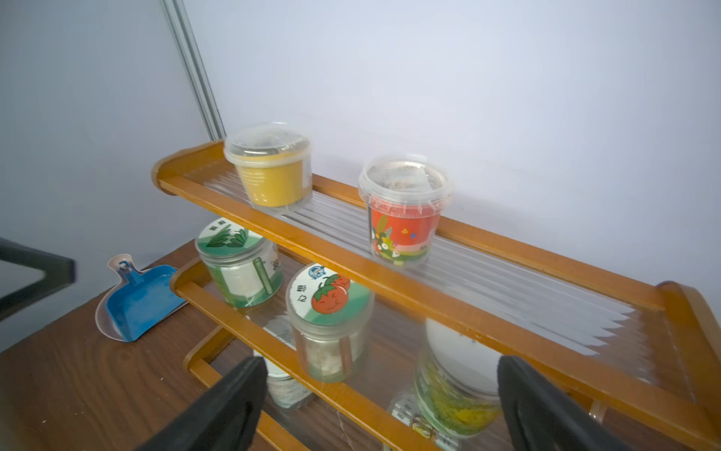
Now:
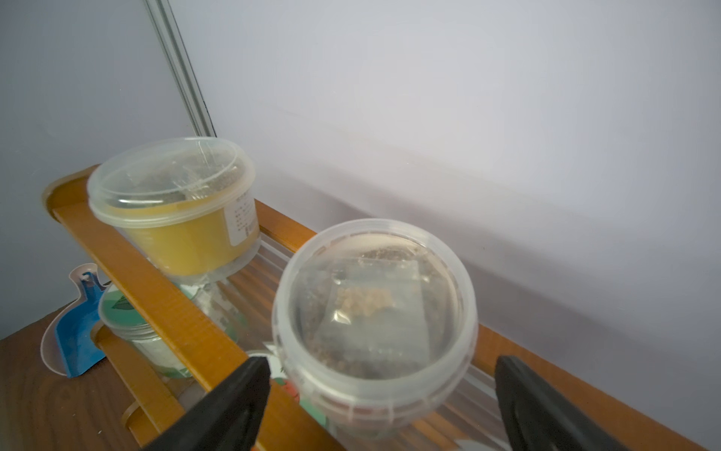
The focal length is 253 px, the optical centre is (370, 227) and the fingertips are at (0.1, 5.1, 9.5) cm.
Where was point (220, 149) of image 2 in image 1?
[289, 128]
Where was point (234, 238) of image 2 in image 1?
[304, 182]
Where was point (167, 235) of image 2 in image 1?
[273, 174]
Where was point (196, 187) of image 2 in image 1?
[286, 146]
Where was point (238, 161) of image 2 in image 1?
[304, 136]
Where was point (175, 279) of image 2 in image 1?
[266, 211]
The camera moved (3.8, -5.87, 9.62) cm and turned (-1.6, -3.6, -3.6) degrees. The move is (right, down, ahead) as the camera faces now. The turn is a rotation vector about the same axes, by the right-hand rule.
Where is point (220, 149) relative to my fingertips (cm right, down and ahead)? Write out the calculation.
Match in image 1: (289, 128)
Lens distortion: small
With the camera's turn undone = (289, 128) rotated by (1.6, 3.6, 3.6) degrees = (312, 117)
Disparity in x = 312 - 220 = 92 px
Pixels from centre = 312 - 370 = -58 px
Depth = (focal length * move right - pixels from centre * move ahead) / disparity = (253 * 3.8 - (-58) * 9.62) / 92 = (961.4 - (-557.96)) / 92 = 1519.36 / 92 = 16.5 cm
Right of the camera ~ -9.9 cm
Down from the camera ~ -4.7 cm
From the fingertips = (right, down, depth) - fingertips = (-9.9, -4.7, 16.5) - (0.1, 5.1, 9.5) = (-10.0, -9.8, 7.0) cm
Between the fingers? no
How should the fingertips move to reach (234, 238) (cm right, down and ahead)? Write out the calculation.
Match in image 1: (304, 182)
Lens distortion: small
With the camera's turn undone = (304, 182) rotated by (1.6, 3.6, 3.6) degrees = (324, 172)
Disparity in x = 324 - 234 = 90 px
Pixels from centre = 324 - 370 = -46 px
Depth = (focal length * move right - pixels from centre * move ahead) / disparity = (253 * 3.8 - (-46) * 9.62) / 90 = (961.4 - (-442.52)) / 90 = 1403.92 / 90 = 15.6 cm
Right of the camera = (x - centre x) * depth / focal length = (234 - 370) * 15.6 / 253 = -8.4 cm
Down from the camera = (y - centre y) * depth / focal length = (238 - 227) * 15.6 / 253 = 0.7 cm
From the fingertips = (right, down, depth) - fingertips = (-8.4, 0.7, 15.6) - (0.1, 5.1, 9.5) = (-8.5, -4.4, 6.1) cm
Between the fingers? no
